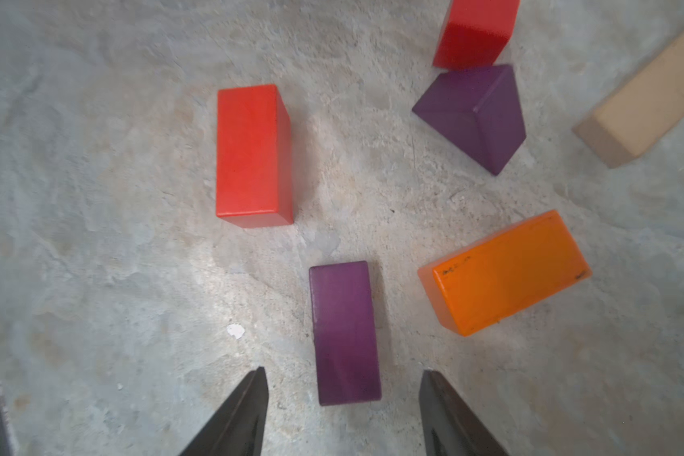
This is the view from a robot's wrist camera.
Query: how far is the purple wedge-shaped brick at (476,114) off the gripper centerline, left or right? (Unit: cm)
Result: About 5.9 centimeters right, I think.
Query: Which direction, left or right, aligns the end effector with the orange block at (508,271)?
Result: Going by the photo, right.
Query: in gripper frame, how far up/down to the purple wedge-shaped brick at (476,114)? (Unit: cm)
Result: Shift 7.3 centimeters up.
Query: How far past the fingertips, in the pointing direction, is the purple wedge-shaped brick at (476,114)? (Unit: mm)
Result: 70 millimeters forward.
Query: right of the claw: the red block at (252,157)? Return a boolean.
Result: false
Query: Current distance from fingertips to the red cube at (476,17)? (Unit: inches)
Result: It measures 6.3 inches.
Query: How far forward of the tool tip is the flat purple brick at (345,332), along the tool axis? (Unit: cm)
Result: The flat purple brick at (345,332): 2.9 centimeters.
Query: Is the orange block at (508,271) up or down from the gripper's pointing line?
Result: Move the gripper up.
